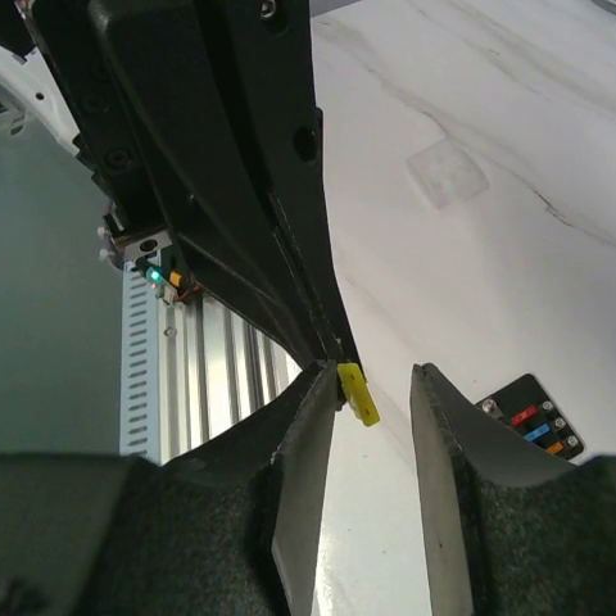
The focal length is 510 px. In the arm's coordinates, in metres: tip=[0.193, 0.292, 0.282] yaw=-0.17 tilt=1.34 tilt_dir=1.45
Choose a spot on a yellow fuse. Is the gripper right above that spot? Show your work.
Yellow fuse: pixel (354, 385)
Going straight down, the gripper lands at: (366, 377)
Offset right in the image ≈ -0.004 m
Offset up in the image ≈ -0.003 m
Image right, in the arm's axes = (cos(yaw), sin(yaw)) = (cos(-0.17), sin(-0.17)) = (0.986, -0.169)
Image up, in the arm's axes = (-sin(yaw), cos(yaw)) = (0.169, 0.986)
Move = offset right × image right + offset up × image up = -0.004 × (0.986, -0.169) + (-0.003) × (0.169, 0.986) = (-0.004, -0.002) m
New position = tip + move = (0.193, 0.292) + (-0.004, -0.002) = (0.189, 0.290) m
Length of the move = √((-0.004)² + (-0.002)²) = 0.004 m
Lined up (within 0.02 m)? 0.004 < 0.02, so yes
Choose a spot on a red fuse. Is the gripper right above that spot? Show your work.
Red fuse: pixel (528, 411)
Going straight down, the gripper lands at: (366, 377)
Offset right in the image ≈ 0.066 m
Offset up in the image ≈ 0.047 m (measured parallel to the ground, though from here the point appears below the landing spot)
Image right, in the arm's axes = (cos(yaw), sin(yaw)) = (cos(-0.17), sin(-0.17)) = (0.986, -0.169)
Image up, in the arm's axes = (-sin(yaw), cos(yaw)) = (0.169, 0.986)
Move = offset right × image right + offset up × image up = 0.066 × (0.986, -0.169) + 0.047 × (0.169, 0.986) = (0.073, 0.035) m
New position = tip + move = (0.193, 0.292) + (0.073, 0.035) = (0.266, 0.327) m
Length of the move = √(0.073² + 0.035²) = 0.081 m
Lined up (within 0.02 m)? 0.081 ≥ 0.02, so no
